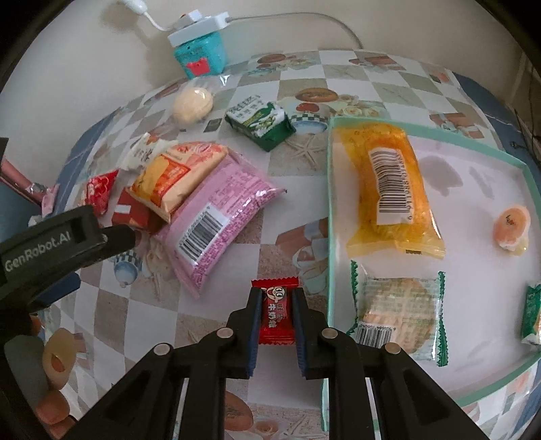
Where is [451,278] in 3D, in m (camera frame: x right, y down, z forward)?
(0.138, 0.031, 0.116)

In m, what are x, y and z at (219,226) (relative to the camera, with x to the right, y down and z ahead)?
(-0.036, -0.008, 0.137)

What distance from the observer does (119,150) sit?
0.885 ft

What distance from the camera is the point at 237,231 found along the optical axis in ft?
0.486

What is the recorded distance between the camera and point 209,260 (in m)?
0.138

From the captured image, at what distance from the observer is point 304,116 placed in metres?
0.200

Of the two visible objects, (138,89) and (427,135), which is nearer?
(427,135)

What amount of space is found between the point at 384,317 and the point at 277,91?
0.278 metres

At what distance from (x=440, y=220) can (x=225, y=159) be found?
18.9cm

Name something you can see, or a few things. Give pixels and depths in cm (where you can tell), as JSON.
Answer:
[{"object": "small orange jelly", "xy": [511, 225]}, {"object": "small red candy", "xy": [276, 313], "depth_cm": 10.8}, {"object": "green-edged cracker pack", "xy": [399, 316], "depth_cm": 10.1}, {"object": "pale green tray", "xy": [330, 210], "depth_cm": 12.4}, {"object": "pink pack", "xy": [216, 220], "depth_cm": 13.6}, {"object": "orange cake pack", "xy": [392, 190], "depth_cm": 10.6}]

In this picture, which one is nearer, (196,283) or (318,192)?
(196,283)

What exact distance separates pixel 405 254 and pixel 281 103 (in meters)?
0.214

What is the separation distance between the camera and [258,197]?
0.476ft

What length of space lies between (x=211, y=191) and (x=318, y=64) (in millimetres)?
295

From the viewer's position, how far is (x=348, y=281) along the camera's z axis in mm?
125

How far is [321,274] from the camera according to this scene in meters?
0.142

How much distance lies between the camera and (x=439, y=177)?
0.473ft

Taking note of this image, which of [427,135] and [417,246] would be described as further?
[427,135]
